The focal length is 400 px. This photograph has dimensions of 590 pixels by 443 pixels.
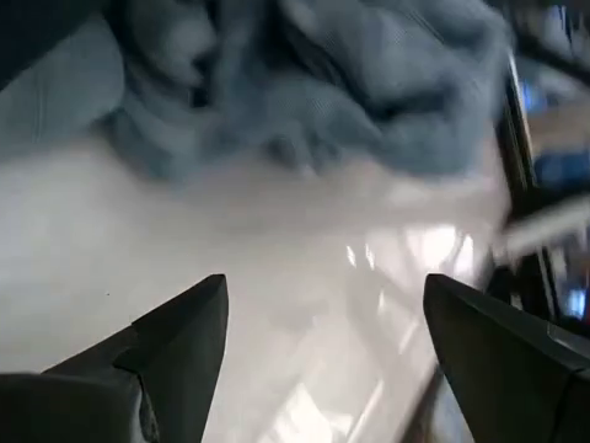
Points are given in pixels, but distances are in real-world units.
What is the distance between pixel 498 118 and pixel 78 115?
20.42 inches

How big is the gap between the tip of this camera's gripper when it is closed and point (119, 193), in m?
0.094

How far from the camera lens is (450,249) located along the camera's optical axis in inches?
15.54

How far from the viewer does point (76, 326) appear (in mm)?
138

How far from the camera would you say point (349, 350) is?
0.842 feet

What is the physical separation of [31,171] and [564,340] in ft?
0.508

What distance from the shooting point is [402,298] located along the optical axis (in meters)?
0.315

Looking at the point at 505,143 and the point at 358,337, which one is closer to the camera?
the point at 358,337

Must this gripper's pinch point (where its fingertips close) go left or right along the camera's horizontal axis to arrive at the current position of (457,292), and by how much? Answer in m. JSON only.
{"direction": "right", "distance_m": 0.029}

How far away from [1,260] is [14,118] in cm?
4.5

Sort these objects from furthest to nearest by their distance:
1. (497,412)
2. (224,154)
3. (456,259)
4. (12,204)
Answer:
1. (456,259)
2. (224,154)
3. (12,204)
4. (497,412)

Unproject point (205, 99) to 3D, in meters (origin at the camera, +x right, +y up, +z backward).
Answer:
(-0.038, 0.052, -0.170)

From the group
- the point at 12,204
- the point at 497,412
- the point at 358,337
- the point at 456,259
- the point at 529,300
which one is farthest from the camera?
the point at 529,300

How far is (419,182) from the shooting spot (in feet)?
1.166

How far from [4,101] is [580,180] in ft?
1.972

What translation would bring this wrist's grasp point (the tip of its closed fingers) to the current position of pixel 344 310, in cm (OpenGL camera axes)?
(2.3, -3.7, -14.8)

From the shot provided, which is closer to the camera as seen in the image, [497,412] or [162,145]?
[497,412]

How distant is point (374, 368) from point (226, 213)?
0.163 metres

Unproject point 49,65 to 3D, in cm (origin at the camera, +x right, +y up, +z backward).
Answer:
(-7.9, 5.0, -12.7)

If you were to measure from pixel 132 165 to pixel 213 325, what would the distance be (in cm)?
9.5

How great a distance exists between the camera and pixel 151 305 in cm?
16.0

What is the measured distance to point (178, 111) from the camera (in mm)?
164

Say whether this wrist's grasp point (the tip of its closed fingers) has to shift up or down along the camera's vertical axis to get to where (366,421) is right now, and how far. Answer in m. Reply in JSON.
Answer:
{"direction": "down", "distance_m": 0.114}

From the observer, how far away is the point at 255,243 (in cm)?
20.4

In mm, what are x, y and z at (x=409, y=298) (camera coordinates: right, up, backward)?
(94, -63, -325)

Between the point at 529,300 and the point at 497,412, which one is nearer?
the point at 497,412

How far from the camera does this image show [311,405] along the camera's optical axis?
226mm
